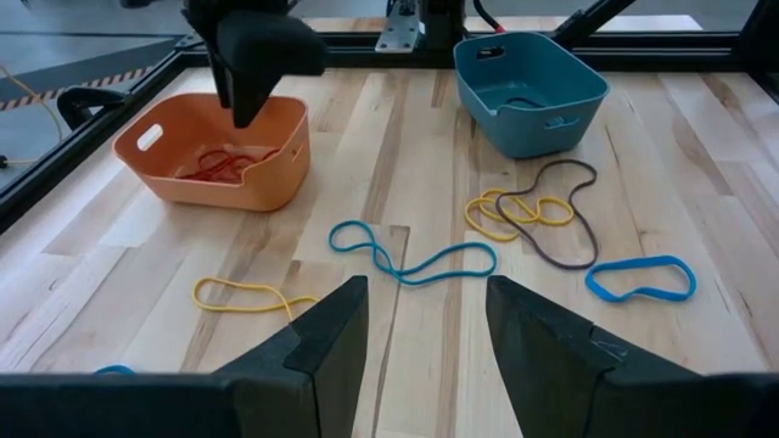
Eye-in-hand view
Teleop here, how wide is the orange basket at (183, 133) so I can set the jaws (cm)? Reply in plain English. Width-wise, the orange basket at (183, 133) comes in at 16.3 cm.
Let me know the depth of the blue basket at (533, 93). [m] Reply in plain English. The blue basket at (533, 93) sits 0.443 m from the camera.
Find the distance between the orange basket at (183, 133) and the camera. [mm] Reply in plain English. In camera coordinates, the orange basket at (183, 133) has a depth of 391 mm.
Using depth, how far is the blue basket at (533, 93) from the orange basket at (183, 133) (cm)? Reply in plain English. The distance separating the blue basket at (533, 93) and the orange basket at (183, 133) is roughly 37.6 cm.
